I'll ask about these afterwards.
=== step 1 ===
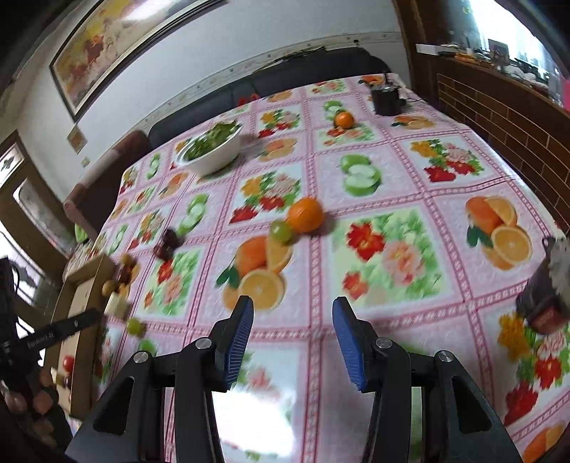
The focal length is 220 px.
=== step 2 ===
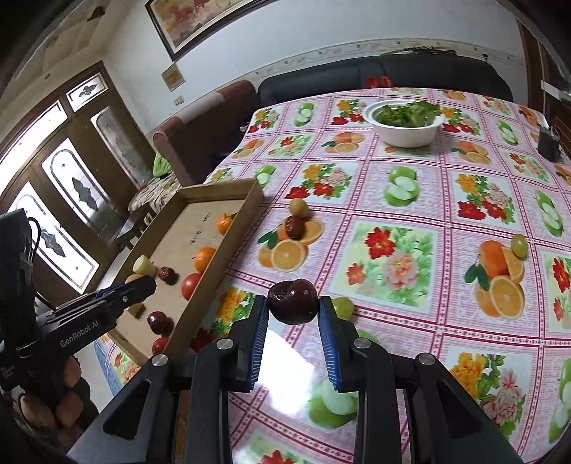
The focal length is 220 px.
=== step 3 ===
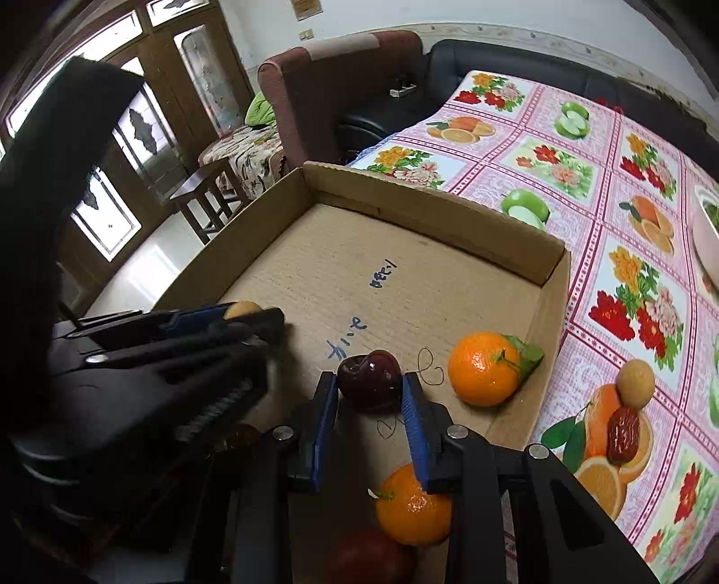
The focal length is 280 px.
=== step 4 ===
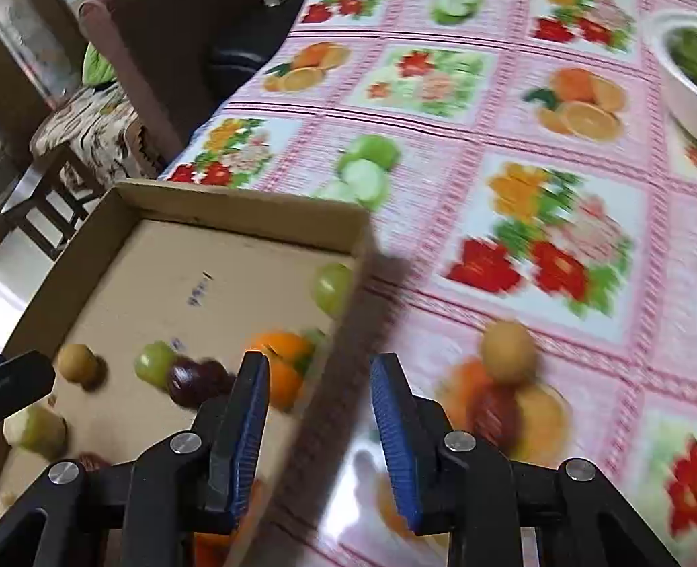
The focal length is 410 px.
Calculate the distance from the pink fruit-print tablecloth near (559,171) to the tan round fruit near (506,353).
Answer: They're about 5.1 inches apart.
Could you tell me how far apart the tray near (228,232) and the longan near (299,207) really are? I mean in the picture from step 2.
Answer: I'd say 3.7 inches.
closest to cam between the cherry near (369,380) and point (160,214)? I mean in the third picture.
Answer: Looks like the cherry near (369,380).
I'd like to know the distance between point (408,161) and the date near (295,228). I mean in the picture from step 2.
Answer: About 8.2 inches apart.
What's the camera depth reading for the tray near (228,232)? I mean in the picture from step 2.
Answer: About 10.3 inches from the camera.
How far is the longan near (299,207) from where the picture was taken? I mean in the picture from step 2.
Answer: Depth: 10.8 inches.
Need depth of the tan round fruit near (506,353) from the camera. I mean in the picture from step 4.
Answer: That's 6.1 inches.
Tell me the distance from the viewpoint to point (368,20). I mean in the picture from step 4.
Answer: About 13.8 inches from the camera.
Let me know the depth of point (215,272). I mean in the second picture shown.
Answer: Roughly 9.7 inches from the viewpoint.
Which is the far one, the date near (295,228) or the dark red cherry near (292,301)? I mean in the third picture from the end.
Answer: I'd go with the date.
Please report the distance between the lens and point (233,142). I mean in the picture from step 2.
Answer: Roughly 55.0 inches.
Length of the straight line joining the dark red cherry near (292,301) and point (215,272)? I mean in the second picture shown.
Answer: About 6.5 inches, straight-line.
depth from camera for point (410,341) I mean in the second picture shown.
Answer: 5.9 inches.
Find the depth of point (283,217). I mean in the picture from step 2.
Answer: About 11.9 inches.
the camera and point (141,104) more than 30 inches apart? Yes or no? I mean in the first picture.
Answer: yes
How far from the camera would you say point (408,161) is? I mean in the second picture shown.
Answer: Close to 11.3 inches.
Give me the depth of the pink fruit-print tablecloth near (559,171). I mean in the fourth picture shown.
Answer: Its depth is about 8.6 inches.
